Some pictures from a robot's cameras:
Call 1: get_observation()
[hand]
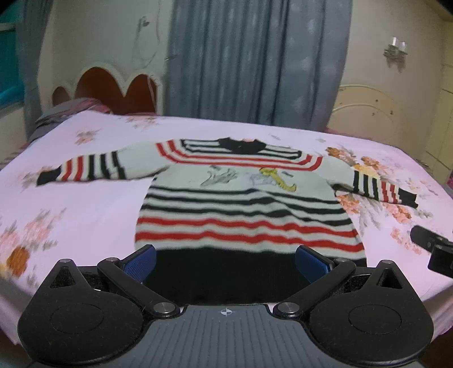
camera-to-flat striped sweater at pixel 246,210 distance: 437 mm
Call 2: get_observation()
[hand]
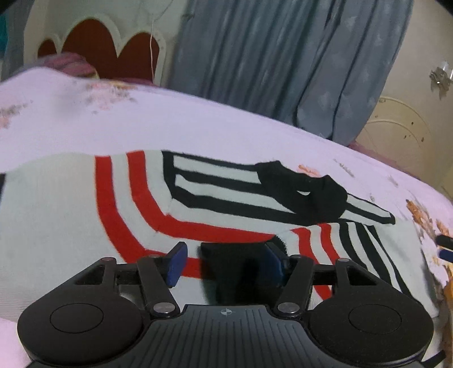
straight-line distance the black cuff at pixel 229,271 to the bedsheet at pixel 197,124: 289 mm
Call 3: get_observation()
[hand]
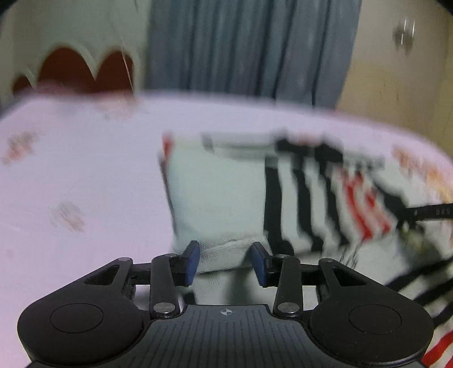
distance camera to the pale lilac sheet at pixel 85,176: 225 mm
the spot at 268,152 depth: 315 mm
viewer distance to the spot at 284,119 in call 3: 478 mm
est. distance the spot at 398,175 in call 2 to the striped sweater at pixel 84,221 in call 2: 810 mm
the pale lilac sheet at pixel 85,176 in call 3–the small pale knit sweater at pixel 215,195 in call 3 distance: 172 mm
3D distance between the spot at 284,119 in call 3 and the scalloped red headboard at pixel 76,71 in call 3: 1672 mm
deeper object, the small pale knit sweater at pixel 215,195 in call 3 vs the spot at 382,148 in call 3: the spot at 382,148 in call 3
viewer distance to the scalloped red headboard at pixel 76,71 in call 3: 1120 mm
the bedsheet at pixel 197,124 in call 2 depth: 368 mm
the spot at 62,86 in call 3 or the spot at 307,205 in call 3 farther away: the spot at 62,86 in call 3
